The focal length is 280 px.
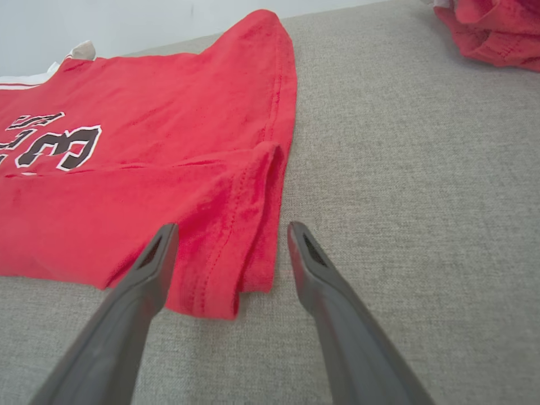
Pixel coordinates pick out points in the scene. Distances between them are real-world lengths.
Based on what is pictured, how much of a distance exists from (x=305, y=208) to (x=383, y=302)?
0.055 meters

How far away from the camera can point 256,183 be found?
5.48 inches

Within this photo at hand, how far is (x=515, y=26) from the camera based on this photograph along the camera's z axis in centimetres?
16.7

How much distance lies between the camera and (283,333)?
118 mm

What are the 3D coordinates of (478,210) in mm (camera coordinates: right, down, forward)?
(96, 4, 136)

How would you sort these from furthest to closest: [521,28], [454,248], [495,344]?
[521,28] → [454,248] → [495,344]

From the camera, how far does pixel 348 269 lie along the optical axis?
0.128 m

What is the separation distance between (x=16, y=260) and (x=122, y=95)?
0.158m

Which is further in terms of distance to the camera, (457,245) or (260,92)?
(260,92)

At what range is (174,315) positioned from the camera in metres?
0.126

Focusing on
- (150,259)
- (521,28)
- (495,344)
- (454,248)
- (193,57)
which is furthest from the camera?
(193,57)

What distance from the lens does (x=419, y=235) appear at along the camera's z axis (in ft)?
0.435

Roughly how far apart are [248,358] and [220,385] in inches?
0.62

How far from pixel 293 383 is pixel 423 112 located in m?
0.166

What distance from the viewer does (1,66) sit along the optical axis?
529 mm

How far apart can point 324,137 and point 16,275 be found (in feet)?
0.669

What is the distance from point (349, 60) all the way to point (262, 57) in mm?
70

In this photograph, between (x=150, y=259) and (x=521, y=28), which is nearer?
(x=150, y=259)

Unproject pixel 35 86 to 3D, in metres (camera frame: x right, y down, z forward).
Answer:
(-0.280, -0.140, 0.297)

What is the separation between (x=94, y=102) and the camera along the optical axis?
23.7cm

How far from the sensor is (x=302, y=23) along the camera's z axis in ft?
0.986

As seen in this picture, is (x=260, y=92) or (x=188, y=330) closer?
(x=188, y=330)

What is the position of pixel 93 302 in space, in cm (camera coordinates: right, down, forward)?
(-9.1, 5.2, 13.4)
